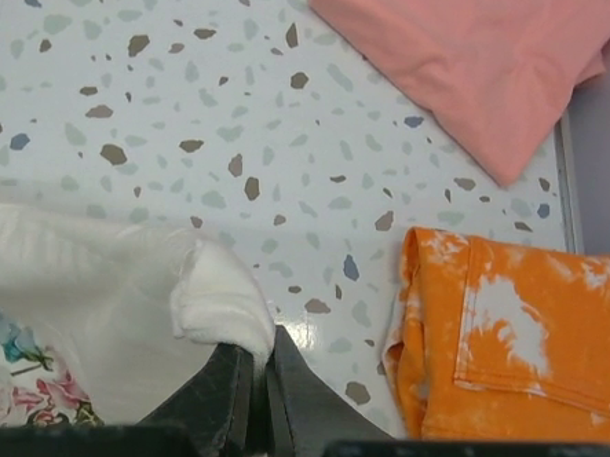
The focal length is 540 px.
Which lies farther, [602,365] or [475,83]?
[475,83]

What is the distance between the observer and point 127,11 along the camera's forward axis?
0.46m

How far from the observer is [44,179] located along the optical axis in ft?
1.31

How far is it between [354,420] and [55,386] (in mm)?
336

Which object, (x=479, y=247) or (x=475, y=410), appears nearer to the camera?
(x=475, y=410)

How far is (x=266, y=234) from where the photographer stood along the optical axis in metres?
0.43

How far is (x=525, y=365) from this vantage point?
39.2cm

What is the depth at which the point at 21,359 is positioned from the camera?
0.35 m

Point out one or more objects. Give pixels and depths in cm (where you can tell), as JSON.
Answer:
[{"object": "speckled white tabletop", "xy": [159, 86], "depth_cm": 45.0}, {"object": "soft cream-white rose-print t-shirt", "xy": [21, 264]}]

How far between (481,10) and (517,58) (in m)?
0.06

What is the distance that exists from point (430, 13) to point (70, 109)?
0.33 m

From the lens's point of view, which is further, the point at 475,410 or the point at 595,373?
the point at 595,373

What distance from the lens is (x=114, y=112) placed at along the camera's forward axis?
0.43m

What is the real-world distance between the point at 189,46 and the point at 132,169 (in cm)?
12.5

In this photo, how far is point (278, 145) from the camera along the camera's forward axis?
0.46 metres

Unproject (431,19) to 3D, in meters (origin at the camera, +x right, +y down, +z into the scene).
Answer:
(0.113, -0.186, 0.509)

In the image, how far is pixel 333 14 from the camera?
0.50m

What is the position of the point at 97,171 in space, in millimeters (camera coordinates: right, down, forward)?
(-162, -44, 414)
